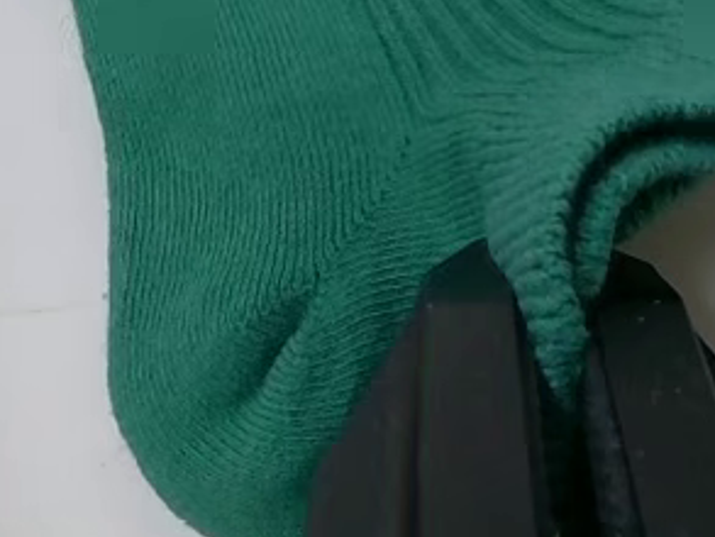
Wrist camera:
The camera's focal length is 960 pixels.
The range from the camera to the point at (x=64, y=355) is 15.1 cm.
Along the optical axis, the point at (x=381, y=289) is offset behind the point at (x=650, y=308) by 3.7 cm.
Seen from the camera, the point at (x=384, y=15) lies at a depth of 12.2 cm.
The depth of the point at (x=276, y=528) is 11.5 cm.
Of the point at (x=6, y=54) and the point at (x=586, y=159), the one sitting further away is the point at (x=6, y=54).
